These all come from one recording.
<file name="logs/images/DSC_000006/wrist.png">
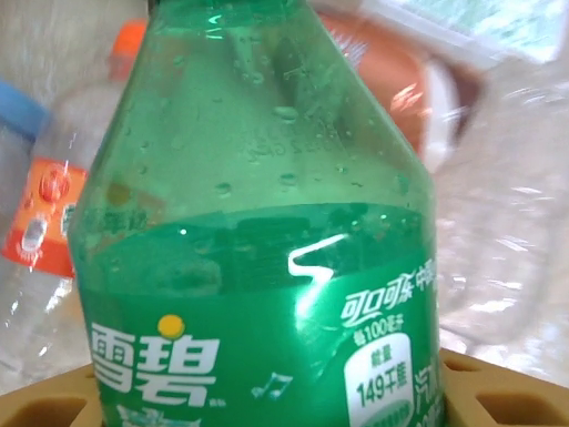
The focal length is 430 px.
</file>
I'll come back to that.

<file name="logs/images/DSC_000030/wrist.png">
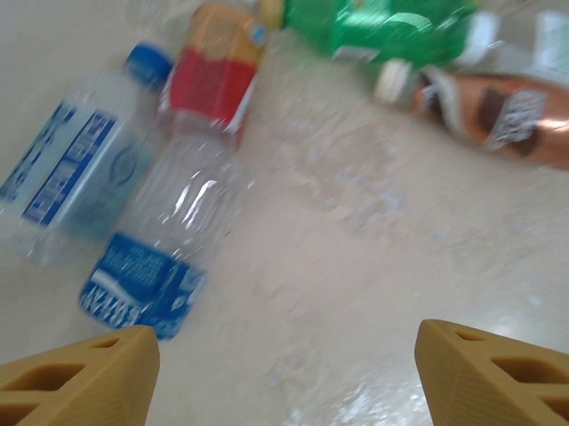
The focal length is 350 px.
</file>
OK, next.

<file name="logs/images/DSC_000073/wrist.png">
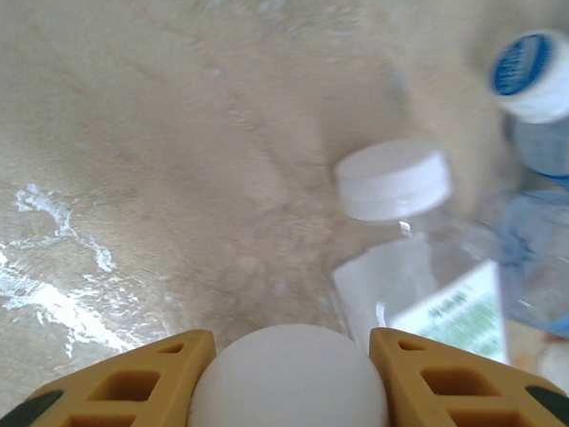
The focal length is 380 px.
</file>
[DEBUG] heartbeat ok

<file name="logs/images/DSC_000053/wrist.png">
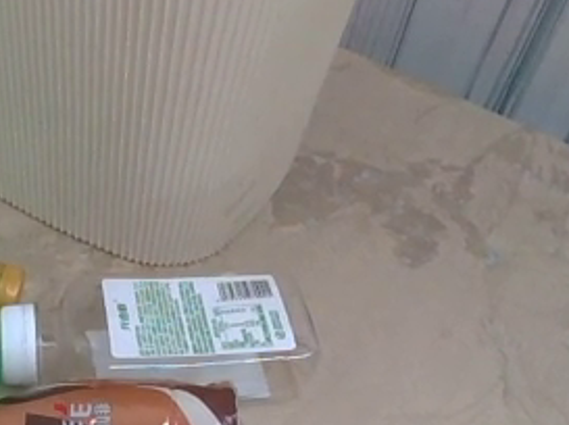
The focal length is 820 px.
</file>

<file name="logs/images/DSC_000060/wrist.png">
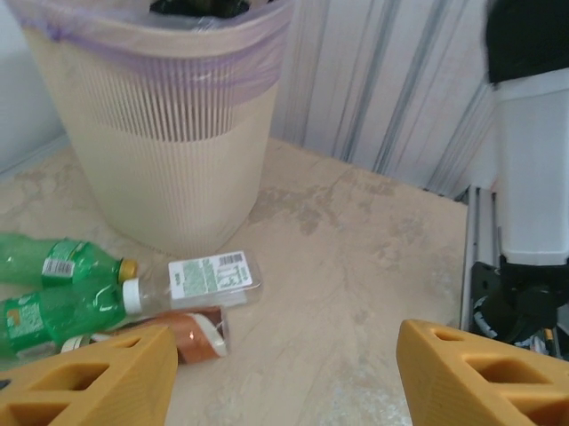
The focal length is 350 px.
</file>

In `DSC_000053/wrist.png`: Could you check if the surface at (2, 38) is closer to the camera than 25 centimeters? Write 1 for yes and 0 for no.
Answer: 0
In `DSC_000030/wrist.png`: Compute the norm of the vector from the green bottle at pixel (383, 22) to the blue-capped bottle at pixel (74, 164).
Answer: 22.7 centimeters
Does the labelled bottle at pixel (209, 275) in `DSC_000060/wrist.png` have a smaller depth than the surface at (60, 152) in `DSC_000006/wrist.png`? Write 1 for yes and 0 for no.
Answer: 0
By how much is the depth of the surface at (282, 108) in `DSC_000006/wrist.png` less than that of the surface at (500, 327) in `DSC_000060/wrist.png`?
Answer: 35.3 centimeters
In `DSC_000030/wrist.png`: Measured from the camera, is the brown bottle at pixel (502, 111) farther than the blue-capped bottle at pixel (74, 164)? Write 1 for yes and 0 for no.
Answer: 1
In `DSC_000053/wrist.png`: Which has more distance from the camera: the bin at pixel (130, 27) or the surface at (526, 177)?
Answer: the surface at (526, 177)
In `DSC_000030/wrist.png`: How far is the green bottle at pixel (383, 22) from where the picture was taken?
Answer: 24.7 centimeters
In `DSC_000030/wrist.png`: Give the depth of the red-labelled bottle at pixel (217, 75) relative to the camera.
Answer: 22.1 centimeters
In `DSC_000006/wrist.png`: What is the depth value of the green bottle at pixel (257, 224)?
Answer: 5.5 centimeters
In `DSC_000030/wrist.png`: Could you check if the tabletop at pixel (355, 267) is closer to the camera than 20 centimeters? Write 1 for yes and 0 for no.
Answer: 0
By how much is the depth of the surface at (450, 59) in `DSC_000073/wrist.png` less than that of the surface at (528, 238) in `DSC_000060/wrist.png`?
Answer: 17.2 centimeters
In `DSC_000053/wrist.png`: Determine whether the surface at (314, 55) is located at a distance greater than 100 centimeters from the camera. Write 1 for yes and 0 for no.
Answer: 0
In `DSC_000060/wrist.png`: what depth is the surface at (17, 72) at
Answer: 59.9 centimeters
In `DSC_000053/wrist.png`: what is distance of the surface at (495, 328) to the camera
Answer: 50.8 centimeters
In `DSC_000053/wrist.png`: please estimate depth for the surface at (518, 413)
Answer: 46.1 centimeters
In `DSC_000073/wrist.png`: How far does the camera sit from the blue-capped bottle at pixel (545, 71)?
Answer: 13.2 centimeters
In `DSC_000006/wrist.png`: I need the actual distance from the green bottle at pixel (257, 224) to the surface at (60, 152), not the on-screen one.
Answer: 15.4 centimeters
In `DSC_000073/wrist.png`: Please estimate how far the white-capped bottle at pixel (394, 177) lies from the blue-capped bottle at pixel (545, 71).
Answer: 7.0 centimeters
